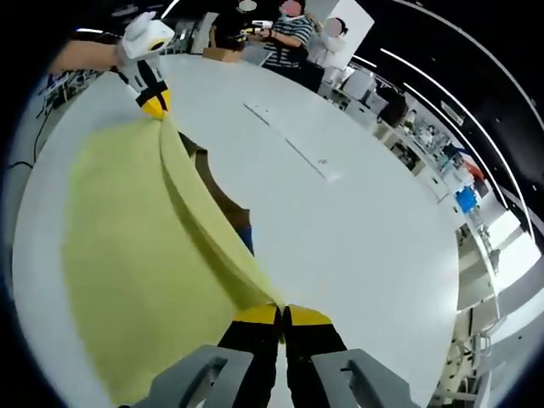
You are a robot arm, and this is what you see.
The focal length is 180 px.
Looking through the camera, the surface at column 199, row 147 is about 217 millimetres away.
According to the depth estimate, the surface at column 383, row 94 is 1469 millimetres from the camera.
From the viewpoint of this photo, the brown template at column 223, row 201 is 180 millimetres away.
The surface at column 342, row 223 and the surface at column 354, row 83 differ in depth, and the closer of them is the surface at column 342, row 223.
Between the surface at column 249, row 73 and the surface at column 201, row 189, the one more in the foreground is the surface at column 201, row 189.
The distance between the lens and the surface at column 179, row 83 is 365 millimetres.
